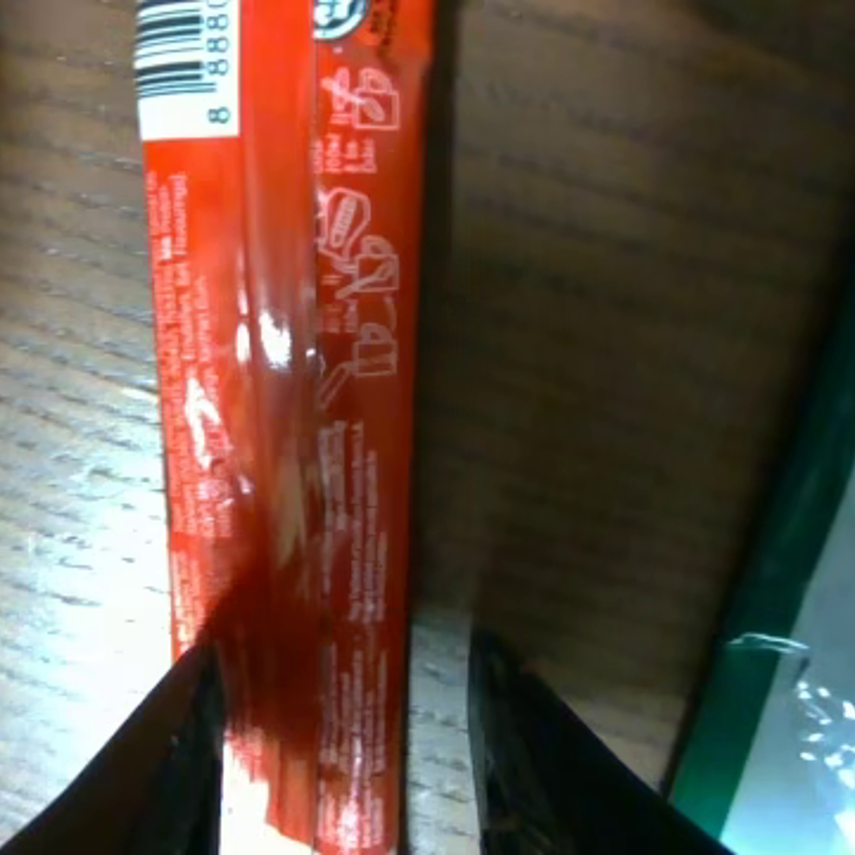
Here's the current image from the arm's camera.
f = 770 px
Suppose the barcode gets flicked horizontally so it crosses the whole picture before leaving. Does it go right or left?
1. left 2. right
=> 2. right
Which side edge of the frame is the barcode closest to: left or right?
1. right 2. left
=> 2. left
